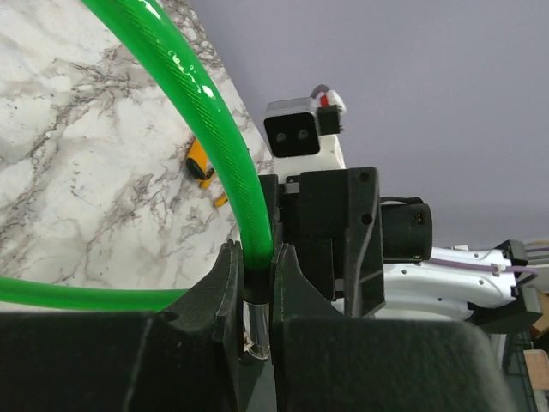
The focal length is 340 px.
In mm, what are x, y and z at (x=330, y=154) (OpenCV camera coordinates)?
(44, -45, 277)

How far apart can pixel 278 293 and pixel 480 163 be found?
69.2cm

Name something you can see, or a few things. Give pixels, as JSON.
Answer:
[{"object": "green cable", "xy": [219, 120]}]

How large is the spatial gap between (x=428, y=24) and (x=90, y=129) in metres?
0.517

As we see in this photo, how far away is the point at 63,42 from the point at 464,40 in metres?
0.566

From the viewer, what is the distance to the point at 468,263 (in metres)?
0.395

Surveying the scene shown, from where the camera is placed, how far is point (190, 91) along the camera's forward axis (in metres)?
0.086

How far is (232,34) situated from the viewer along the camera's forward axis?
62.4cm

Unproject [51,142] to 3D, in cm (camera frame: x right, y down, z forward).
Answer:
(-23.7, -7.0, 34.8)

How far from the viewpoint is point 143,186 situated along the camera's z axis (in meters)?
0.438

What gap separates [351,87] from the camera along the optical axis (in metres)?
0.624

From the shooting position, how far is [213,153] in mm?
99

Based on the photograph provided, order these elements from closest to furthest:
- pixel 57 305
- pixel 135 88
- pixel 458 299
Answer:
pixel 57 305 < pixel 458 299 < pixel 135 88

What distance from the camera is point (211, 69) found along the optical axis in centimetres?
60.6

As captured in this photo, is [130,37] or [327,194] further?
[327,194]

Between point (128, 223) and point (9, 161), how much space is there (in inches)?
5.25

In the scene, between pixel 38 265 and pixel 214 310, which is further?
pixel 38 265

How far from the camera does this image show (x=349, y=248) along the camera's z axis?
20.8cm
